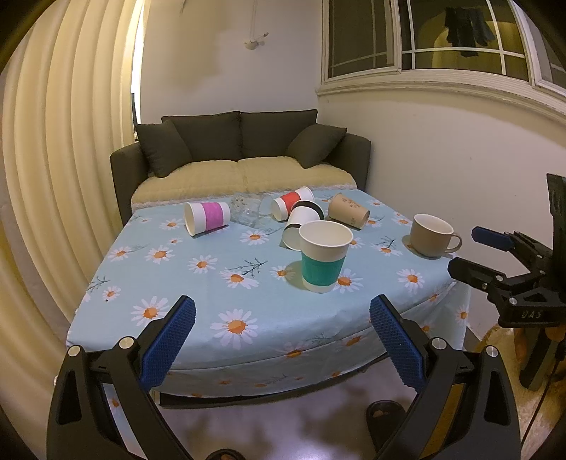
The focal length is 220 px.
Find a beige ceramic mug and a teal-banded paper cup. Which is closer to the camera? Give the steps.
Beige ceramic mug: pixel (431, 234), depth ~ 36.9 cm
Teal-banded paper cup: pixel (325, 240), depth ~ 28.9 cm
Compare the depths: 28.9 < 36.9
Closer: teal-banded paper cup
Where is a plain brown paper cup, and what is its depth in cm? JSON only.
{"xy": [345, 210], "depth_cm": 49.4}
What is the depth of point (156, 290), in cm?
30.0
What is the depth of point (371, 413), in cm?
42.1
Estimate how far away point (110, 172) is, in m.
0.95
